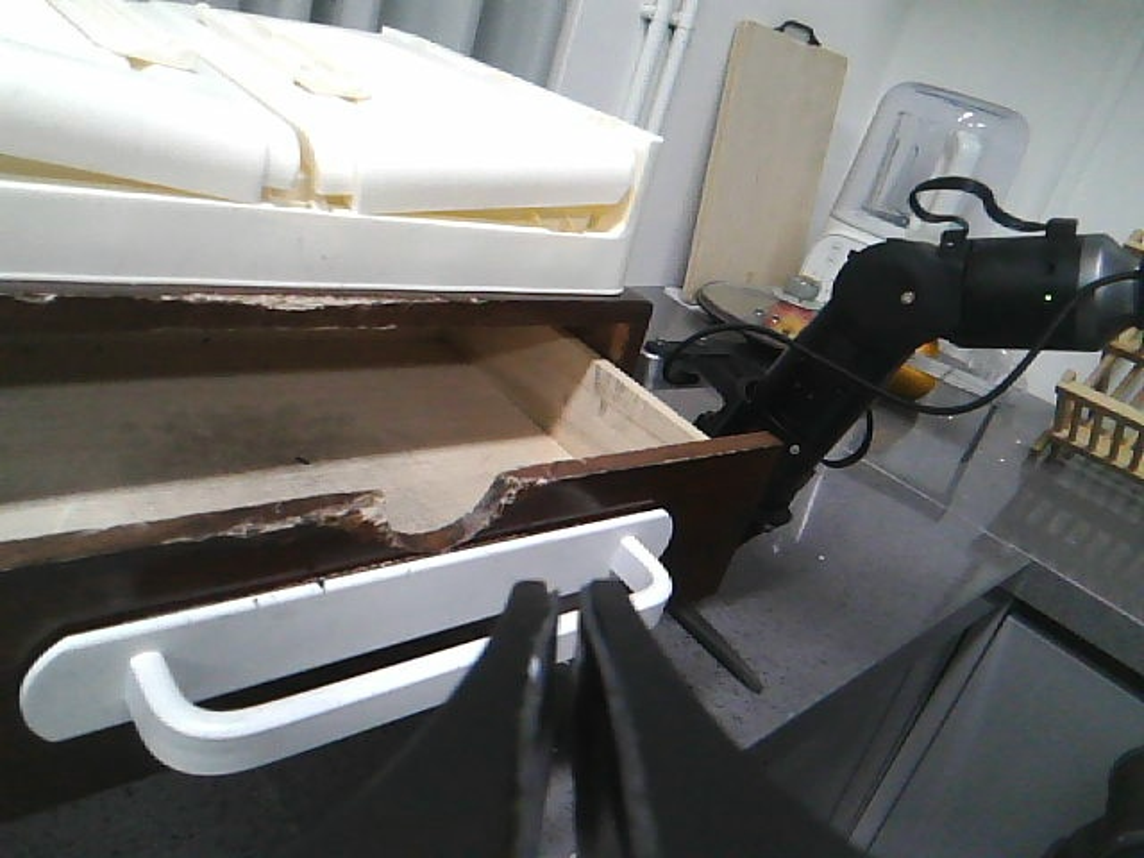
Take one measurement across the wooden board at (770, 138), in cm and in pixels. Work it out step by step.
Actual span: about 30.9 cm
Endpoints: (738, 283), (793, 38)
Span in the image = sqrt((793 - 738)^2 + (283 - 38)^2) = 251 px
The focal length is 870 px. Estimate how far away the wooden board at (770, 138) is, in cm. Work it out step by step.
Depth = focal length * actual span / span in the image = 870 * 30.9 / 251 = 107.1 cm
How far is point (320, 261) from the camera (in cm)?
30.3
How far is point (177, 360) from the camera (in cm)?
40.2
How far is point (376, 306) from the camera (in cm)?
31.6
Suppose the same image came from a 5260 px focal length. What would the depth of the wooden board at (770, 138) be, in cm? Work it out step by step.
Depth = focal length * actual span / span in the image = 5260 * 30.9 / 251 = 647.5 cm
